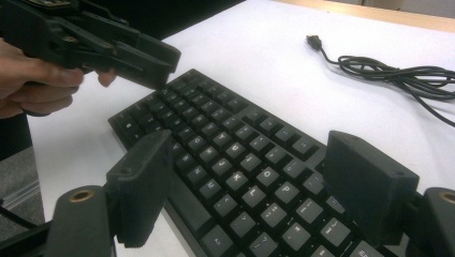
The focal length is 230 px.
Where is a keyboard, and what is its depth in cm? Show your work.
Pixel: (251, 207)
Edge pixels: (181, 232), (319, 142)
Size in the image = sqrt((319 - 181)^2 + (232 - 142)^2) = 165 px
Real size: about 12.7 cm
Distance = focal length * real size / size in the image = 230 * 12.7 / 165 = 17.7 cm
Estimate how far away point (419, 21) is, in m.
0.358
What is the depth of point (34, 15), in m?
0.150
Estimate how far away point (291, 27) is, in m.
0.397
